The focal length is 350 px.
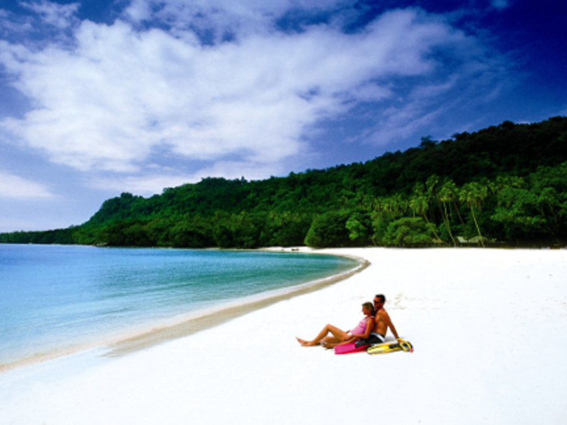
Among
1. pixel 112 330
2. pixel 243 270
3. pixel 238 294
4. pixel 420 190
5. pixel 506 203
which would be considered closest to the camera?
pixel 112 330

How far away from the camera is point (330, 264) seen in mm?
36900

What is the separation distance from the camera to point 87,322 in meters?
11.2

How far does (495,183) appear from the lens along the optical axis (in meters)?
58.0

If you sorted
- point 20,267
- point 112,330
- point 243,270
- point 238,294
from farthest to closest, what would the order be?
point 20,267, point 243,270, point 238,294, point 112,330

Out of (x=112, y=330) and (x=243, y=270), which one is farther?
(x=243, y=270)

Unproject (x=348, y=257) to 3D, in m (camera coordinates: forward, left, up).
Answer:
(48.69, -8.77, -6.26)

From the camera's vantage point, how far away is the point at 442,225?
58.1m

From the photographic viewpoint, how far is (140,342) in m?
8.47

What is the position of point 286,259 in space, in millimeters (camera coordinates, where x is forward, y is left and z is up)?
(49519, -266, -6679)

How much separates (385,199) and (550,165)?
28.7 m

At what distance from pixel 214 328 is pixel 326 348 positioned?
3.95 m

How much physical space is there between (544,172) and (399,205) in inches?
823

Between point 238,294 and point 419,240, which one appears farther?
point 419,240

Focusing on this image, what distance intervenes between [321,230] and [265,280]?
5217 centimetres

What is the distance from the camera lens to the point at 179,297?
53.0 ft

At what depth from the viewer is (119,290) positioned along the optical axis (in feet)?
61.6

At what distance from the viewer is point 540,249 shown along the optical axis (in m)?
37.0

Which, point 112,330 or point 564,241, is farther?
point 564,241

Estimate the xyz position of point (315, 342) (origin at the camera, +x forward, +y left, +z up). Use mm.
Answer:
(6829, -597, -2530)

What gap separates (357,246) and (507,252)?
39.8 meters

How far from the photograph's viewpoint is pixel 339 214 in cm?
7383

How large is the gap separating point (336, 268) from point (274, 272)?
5962 millimetres
